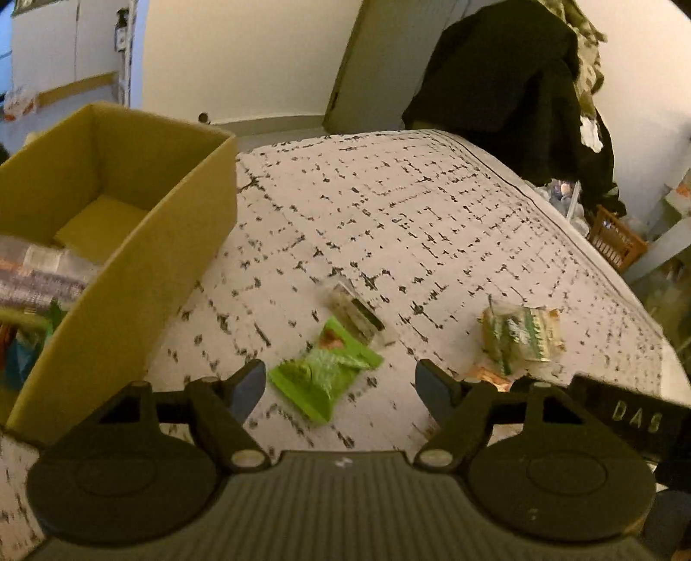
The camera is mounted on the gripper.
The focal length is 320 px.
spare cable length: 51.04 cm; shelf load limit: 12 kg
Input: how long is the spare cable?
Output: the spare cable is 51.04 cm long.
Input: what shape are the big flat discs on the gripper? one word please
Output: round
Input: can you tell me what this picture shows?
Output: a black gripper is over a speckled tabletop with a few small wrapped packets on it, next to an open cardboard box holding more packets.
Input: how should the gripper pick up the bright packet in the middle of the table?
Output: pinch it gently, don't crush it
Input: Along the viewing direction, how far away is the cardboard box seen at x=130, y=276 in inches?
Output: 4.7 inches
